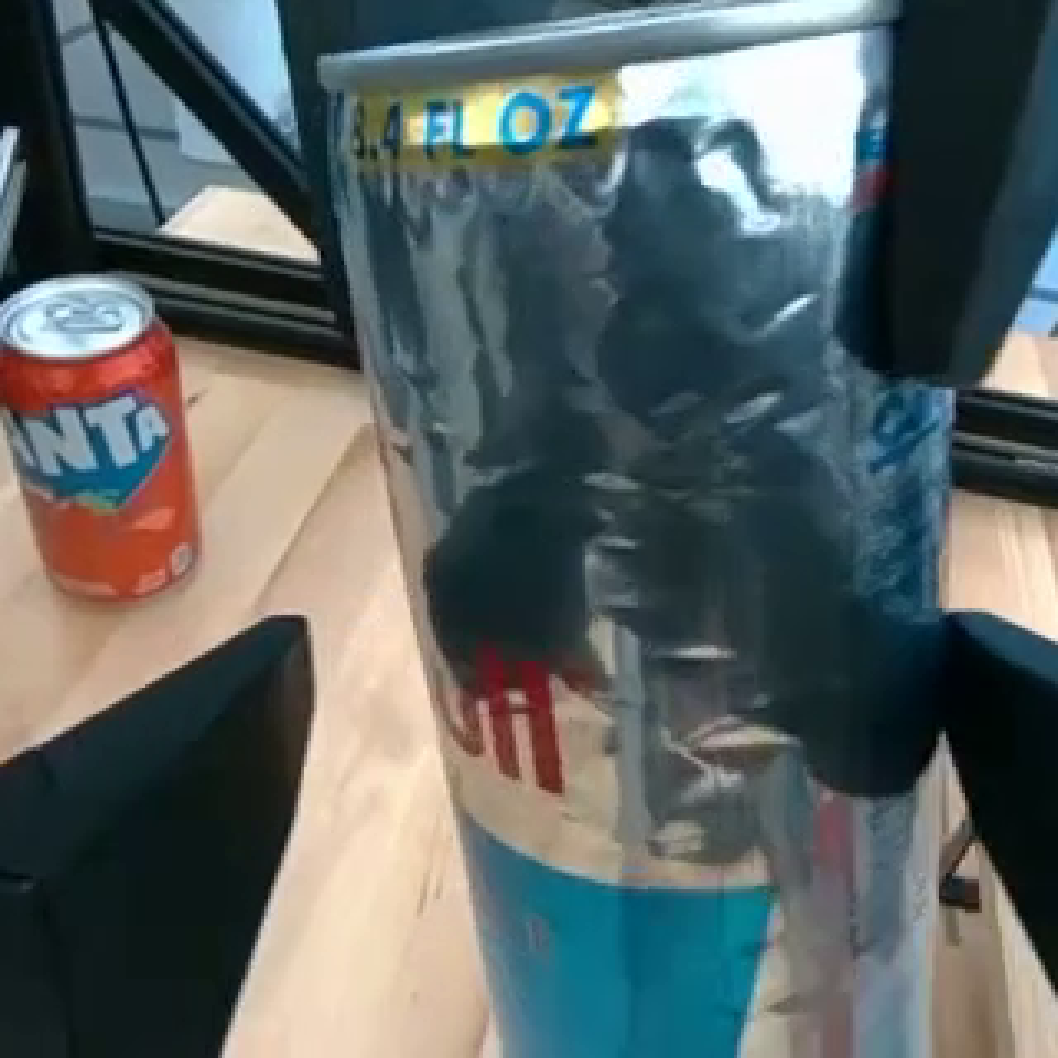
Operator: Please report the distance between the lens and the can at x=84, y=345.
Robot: That's 37.6 centimetres.
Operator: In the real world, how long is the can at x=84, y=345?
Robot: Maybe 12.8 centimetres.
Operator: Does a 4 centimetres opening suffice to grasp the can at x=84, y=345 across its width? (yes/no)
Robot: No
